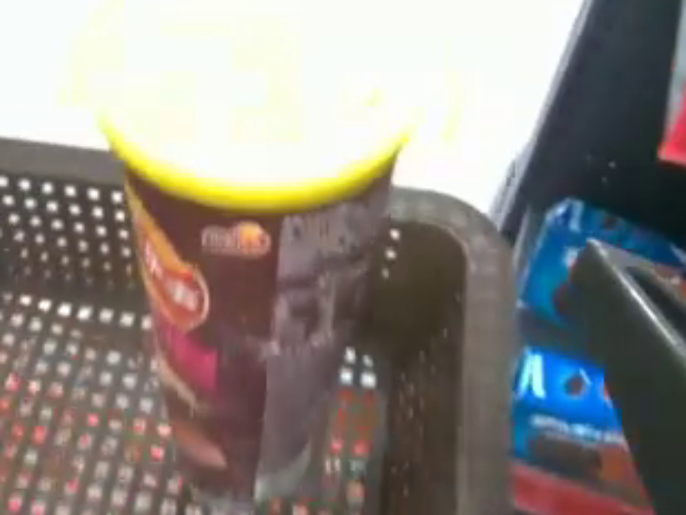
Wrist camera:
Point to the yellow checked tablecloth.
No yellow checked tablecloth in view.
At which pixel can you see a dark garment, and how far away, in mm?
Not visible.
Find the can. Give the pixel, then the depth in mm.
(254, 358), 185 millimetres
